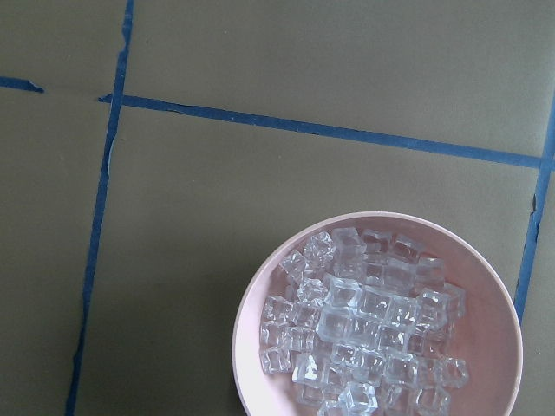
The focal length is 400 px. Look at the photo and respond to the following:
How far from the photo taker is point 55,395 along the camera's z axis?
1.313ft

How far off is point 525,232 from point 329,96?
0.22 meters

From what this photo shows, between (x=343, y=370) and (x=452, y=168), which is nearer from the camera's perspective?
(x=343, y=370)

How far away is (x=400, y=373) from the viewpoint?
32.5 centimetres

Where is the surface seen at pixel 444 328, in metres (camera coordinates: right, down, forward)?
(0.135, 0.100, 0.327)

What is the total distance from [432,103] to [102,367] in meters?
0.40

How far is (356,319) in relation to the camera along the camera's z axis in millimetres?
324

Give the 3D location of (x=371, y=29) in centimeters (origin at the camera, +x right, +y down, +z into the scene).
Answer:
(8.5, -16.3, 36.7)

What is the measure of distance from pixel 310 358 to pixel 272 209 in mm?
136

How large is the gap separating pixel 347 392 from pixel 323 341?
0.04m

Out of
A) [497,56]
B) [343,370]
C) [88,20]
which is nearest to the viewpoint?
[343,370]

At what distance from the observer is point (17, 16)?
0.39m

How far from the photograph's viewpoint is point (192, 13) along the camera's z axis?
378 millimetres

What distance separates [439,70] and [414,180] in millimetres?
102

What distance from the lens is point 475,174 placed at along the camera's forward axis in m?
0.36

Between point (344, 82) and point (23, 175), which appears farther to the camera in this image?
point (23, 175)

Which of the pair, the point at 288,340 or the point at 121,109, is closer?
the point at 288,340

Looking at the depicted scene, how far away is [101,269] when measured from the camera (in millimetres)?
393

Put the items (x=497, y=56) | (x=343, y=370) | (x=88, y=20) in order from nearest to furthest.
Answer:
1. (x=343, y=370)
2. (x=497, y=56)
3. (x=88, y=20)

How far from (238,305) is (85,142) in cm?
21.7

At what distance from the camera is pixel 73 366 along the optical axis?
39.8 cm

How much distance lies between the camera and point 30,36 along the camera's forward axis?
39.0cm

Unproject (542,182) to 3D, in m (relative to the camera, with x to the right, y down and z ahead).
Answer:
(0.238, -0.022, 0.361)
